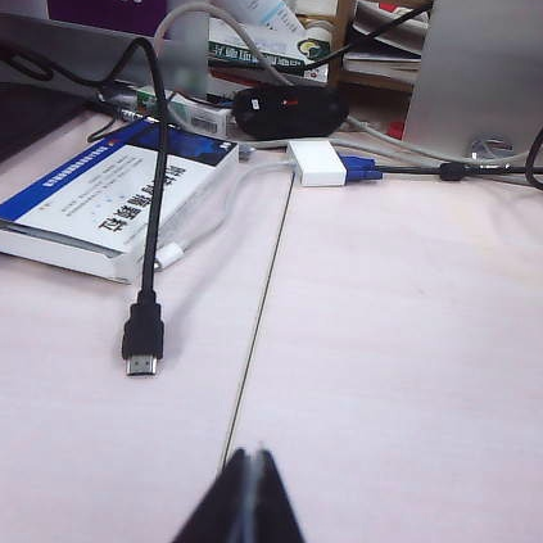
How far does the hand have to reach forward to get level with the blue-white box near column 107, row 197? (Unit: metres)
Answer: Still 0.298m.
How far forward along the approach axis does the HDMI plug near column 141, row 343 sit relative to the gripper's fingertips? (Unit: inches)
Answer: 6.8in more.
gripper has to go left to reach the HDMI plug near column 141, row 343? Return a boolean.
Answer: True
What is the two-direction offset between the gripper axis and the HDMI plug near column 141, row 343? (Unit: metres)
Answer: It's 0.079m left and 0.116m down in the gripper's frame.
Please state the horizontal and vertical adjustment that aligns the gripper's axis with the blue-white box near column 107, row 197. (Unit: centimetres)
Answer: Go 13.2cm left and 9.1cm down.
